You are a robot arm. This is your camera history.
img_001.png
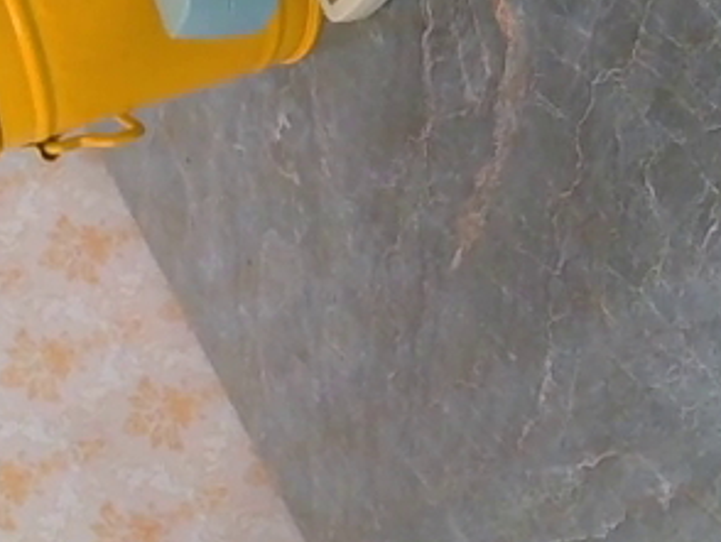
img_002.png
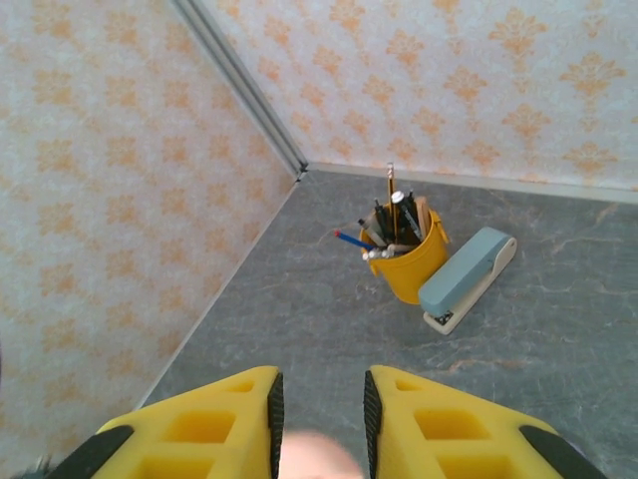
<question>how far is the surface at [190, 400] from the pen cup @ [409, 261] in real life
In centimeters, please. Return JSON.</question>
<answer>{"estimate_cm": 41.2}</answer>
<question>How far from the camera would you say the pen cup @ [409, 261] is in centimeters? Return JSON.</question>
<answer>{"estimate_cm": 46.3}</answer>
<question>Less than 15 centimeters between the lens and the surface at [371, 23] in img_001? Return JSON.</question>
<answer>{"estimate": false}</answer>
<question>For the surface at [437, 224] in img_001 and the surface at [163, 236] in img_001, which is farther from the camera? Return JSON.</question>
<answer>{"estimate": "surface at [163, 236] in img_001"}</answer>
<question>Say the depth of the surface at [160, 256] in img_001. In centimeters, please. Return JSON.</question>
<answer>{"estimate_cm": 66.1}</answer>
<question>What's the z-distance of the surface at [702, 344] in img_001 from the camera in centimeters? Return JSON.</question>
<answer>{"estimate_cm": 23.2}</answer>
